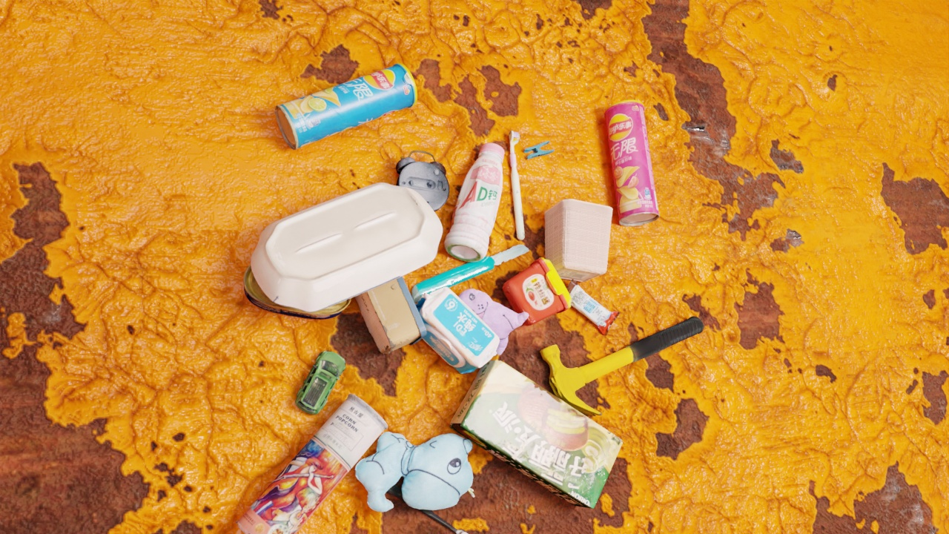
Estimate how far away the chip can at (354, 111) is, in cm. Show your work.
Opposite edges: (279, 129), (413, 79)
Actual size across the line of sight ≈ 22.0 cm
Size in the image = √((413 - 279)² + (129 - 79)²) = 143 px
Focal length ≈ 680 px
Depth = focal length × actual size / size in the image = 680 × 22.0 / 143 = 104.6 cm
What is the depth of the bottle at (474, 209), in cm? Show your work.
Opposite edges: (492, 142), (462, 260)
Actual size across the line of sight ≈ 19.4 cm
Size in the image = √((492 - 462)² + (260 - 142)²) = 122 px
Depth = focal length × actual size / size in the image = 680 × 19.4 / 122 = 108.1 cm
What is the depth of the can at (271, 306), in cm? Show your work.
Opposite edges: (243, 279), (343, 311)
Actual size across the line of sight ≈ 14.7 cm
Size in the image = √((343 - 243)² + (311 - 279)²) = 105 px
Depth = focal length × actual size / size in the image = 680 × 14.7 / 105 = 95.2 cm
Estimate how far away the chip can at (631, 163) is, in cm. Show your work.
Opposite edges: (621, 102), (640, 225)
Actual size across the line of sight ≈ 21.7 cm
Size in the image = √((640 - 621)² + (225 - 102)²) = 124 px
Depth = focal length × actual size / size in the image = 680 × 21.7 / 124 = 119.0 cm
